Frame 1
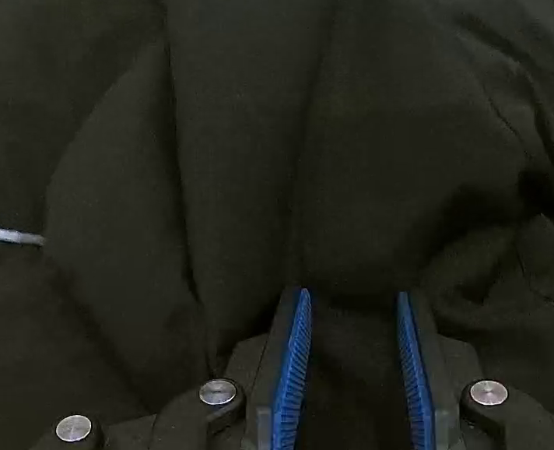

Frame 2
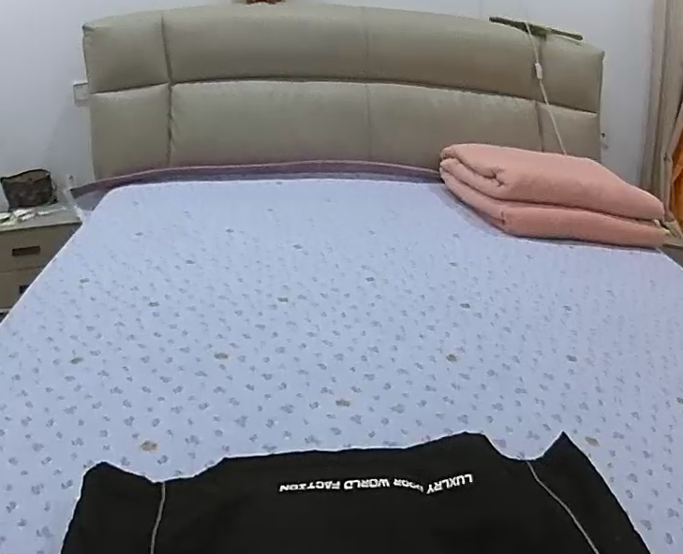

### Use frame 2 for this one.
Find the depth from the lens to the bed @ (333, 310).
Roughly 102.5 centimeters.

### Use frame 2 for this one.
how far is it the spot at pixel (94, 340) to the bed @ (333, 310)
It comes to 41.3 centimeters.

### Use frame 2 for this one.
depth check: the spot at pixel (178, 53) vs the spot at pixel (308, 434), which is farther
The spot at pixel (178, 53) sits farther back.

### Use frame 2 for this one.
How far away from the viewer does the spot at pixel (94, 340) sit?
88.0 centimeters, roughly.

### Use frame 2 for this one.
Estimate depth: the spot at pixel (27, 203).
Roughly 199.8 centimeters from the viewpoint.

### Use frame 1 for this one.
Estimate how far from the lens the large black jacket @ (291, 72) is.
13.7 centimeters or so.

